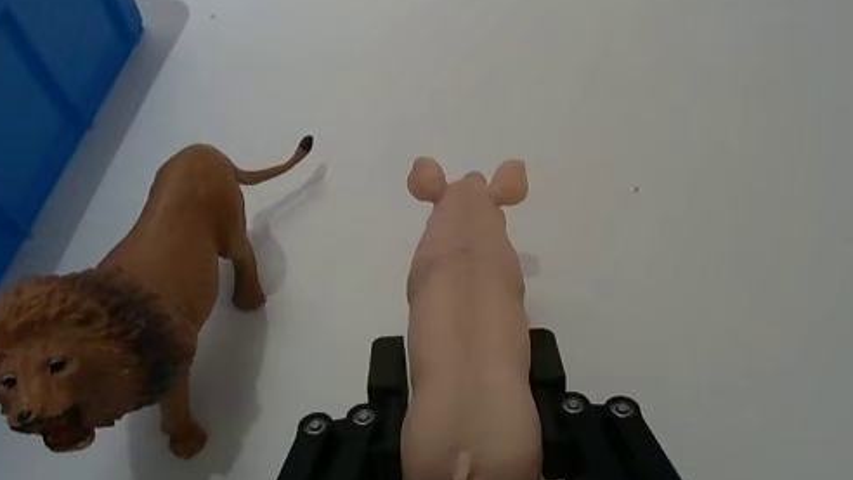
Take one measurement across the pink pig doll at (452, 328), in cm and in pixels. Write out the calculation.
Real span ≈ 2.8 cm
Endpoints: (408, 328), (529, 328)
Span in pixels = 529 - 408 = 121 px
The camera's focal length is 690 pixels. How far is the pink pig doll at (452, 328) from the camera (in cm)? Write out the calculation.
Distance = focal length × real span / span in pixels = 690 × 2.8 / 121 = 16.0 cm
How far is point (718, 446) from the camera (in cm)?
17.7
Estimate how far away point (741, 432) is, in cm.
17.9
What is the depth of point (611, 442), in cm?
14.0
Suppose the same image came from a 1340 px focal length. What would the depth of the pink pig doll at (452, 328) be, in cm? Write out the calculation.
Distance = focal length × real span / span in pixels = 1340 × 2.8 / 121 = 31.0 cm
